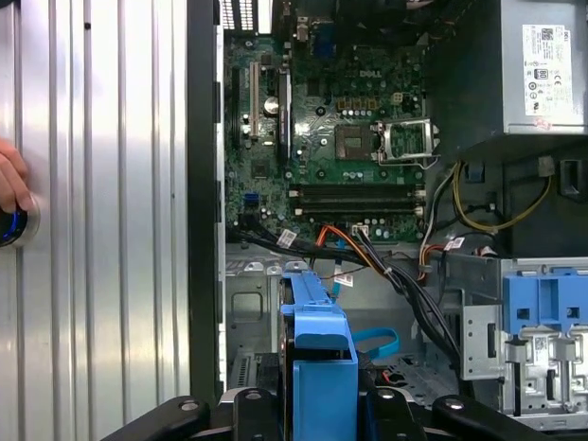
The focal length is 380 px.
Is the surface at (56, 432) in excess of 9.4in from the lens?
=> yes
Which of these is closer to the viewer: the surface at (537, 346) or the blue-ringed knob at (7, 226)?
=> The surface at (537, 346) is nearer the lens.
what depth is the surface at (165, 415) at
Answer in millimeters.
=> 101mm from the camera.
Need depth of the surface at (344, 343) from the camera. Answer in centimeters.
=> That's 12.1cm.
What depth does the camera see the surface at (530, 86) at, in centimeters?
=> Estimated at 31.9cm.
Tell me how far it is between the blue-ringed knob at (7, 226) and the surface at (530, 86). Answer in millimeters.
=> Estimated: 530mm.
